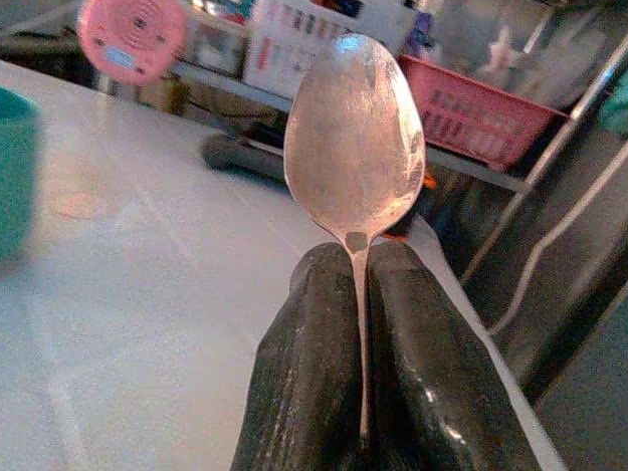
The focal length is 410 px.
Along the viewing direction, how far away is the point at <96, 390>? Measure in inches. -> I'd estimate 7.6 inches.
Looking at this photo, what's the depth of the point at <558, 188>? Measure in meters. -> 0.680 meters from the camera.
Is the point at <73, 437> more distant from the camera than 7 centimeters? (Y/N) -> Y
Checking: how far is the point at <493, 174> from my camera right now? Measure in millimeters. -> 709 millimeters from the camera.
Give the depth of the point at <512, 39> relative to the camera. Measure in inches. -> Its depth is about 35.9 inches.
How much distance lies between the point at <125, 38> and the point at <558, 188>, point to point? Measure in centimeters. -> Roughly 72.2 centimeters in a straight line.
